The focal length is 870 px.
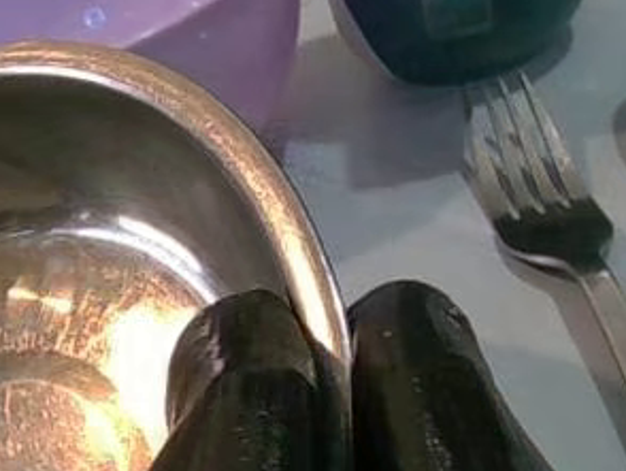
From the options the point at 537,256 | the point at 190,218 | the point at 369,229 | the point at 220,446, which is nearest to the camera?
the point at 220,446

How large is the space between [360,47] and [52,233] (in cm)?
13.3

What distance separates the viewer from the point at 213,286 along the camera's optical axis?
13.5 cm

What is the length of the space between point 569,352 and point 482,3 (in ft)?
0.28

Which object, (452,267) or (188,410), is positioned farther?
(452,267)

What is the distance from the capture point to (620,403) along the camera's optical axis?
14.8 cm

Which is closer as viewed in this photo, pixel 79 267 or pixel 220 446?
pixel 220 446

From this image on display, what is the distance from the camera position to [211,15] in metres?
0.18

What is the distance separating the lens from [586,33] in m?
0.26

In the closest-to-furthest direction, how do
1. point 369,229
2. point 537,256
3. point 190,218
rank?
point 190,218 < point 537,256 < point 369,229

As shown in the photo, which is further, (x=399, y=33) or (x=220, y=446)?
(x=399, y=33)

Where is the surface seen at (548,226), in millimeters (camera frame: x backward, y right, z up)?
(-182, 48, 2)

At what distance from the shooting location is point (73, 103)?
12.9cm

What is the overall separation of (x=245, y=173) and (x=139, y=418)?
5.0cm

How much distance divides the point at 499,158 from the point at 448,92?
0.05 meters

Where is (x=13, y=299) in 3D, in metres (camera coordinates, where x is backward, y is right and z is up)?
(-0.152, -0.054, -0.011)

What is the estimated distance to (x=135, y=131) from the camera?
0.415ft

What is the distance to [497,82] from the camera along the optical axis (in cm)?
23.5

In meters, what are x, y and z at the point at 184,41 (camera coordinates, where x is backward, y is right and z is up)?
(-0.173, -0.026, 0.039)

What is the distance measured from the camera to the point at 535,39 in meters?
0.24

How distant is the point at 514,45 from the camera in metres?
0.23

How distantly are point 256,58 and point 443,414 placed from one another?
5.84 inches

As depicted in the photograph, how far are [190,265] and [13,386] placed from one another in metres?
0.04
